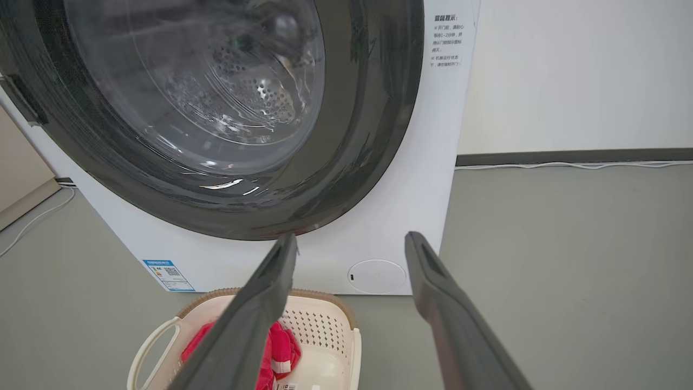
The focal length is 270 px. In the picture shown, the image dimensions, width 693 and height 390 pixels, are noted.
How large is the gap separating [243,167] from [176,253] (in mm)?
259

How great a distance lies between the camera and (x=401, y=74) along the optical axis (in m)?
0.244

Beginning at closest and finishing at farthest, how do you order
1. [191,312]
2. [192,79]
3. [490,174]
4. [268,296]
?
[268,296] → [192,79] → [191,312] → [490,174]

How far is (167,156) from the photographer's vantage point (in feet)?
1.202

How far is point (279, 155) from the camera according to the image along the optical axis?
0.343m

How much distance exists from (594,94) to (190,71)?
88.6 centimetres

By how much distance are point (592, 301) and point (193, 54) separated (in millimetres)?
763

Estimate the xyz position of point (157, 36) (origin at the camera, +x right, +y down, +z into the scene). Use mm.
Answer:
(-223, -186, 301)

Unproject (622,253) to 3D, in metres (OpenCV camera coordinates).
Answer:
(0.589, 0.127, 0.534)

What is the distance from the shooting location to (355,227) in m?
0.402

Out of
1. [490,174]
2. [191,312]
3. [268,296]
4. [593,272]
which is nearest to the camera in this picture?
[268,296]

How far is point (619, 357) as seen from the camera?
39.8 cm

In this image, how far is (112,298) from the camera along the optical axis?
620 millimetres

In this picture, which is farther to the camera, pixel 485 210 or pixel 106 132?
pixel 485 210

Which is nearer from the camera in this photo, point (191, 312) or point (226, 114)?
point (226, 114)

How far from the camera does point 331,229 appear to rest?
40.7 cm

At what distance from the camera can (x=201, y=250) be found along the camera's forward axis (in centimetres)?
46.9

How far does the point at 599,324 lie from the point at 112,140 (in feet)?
2.724

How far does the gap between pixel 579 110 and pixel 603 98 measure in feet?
0.191

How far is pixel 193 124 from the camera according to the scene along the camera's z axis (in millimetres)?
361

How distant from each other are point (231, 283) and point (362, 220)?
315mm

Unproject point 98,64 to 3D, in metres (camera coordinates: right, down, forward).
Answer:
(-0.310, -0.162, 0.313)

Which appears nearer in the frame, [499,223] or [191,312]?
[191,312]
